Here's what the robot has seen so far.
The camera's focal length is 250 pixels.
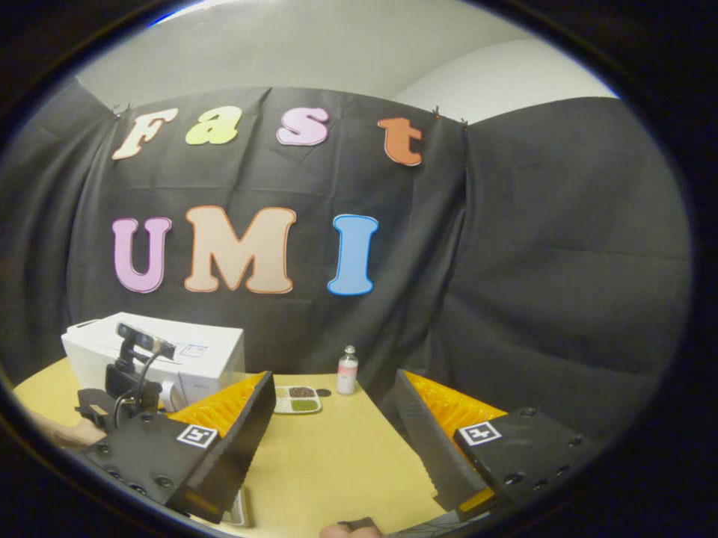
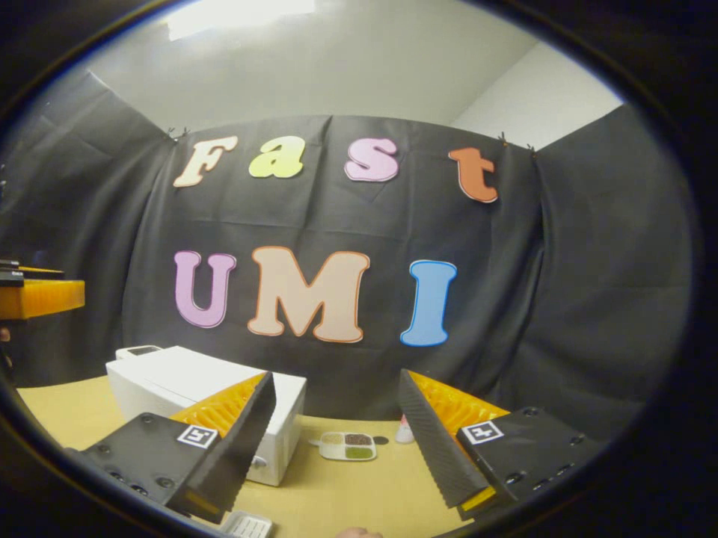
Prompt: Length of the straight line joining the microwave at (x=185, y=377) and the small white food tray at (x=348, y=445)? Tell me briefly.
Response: It's about 19.5 inches.

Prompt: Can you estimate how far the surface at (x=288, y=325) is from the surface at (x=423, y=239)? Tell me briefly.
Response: It's about 20.4 inches.

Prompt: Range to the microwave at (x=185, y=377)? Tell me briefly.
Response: About 14.3 inches.

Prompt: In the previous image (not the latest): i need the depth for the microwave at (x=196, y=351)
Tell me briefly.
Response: It's roughly 14.7 inches from the lens.

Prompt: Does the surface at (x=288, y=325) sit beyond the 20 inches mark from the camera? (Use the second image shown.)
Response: Yes.

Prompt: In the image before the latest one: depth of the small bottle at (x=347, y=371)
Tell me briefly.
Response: The small bottle at (x=347, y=371) sits about 26.5 inches away.

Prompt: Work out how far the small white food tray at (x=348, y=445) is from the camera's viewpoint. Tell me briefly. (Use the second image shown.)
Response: The small white food tray at (x=348, y=445) sits about 20.0 inches away.

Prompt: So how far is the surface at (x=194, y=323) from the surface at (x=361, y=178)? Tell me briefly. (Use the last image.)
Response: Approximately 32.5 inches.

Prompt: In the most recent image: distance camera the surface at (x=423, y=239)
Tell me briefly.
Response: It's about 28.6 inches away.

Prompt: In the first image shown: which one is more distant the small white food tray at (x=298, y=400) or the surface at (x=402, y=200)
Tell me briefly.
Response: That would be the surface at (x=402, y=200).

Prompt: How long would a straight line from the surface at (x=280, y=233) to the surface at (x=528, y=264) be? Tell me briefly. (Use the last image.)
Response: Roughly 34.0 inches.

